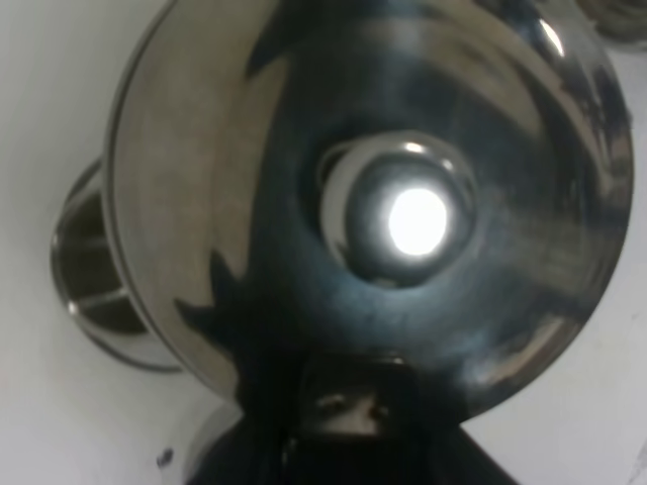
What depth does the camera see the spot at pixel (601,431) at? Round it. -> It's about 24 centimeters away.
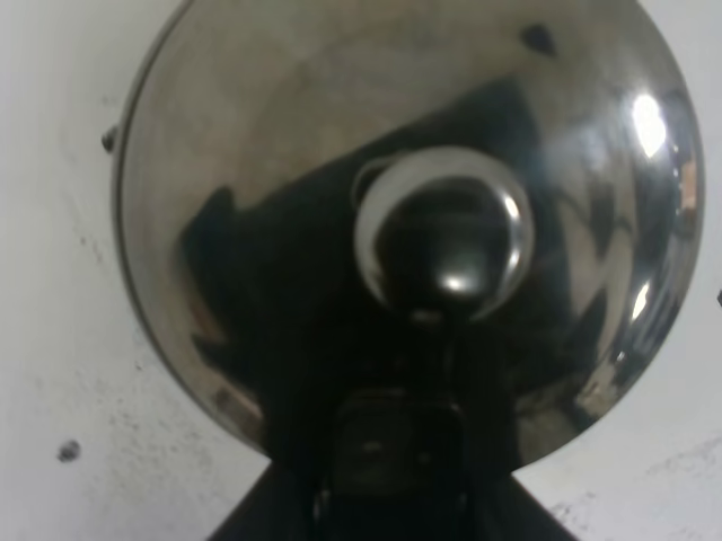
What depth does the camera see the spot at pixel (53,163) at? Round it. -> It's about 23 centimeters away.
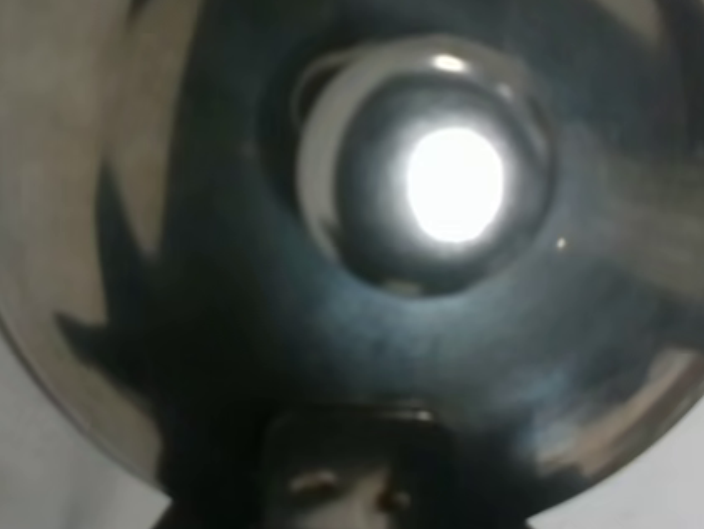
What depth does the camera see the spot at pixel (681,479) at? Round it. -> It's about 24 centimeters away.
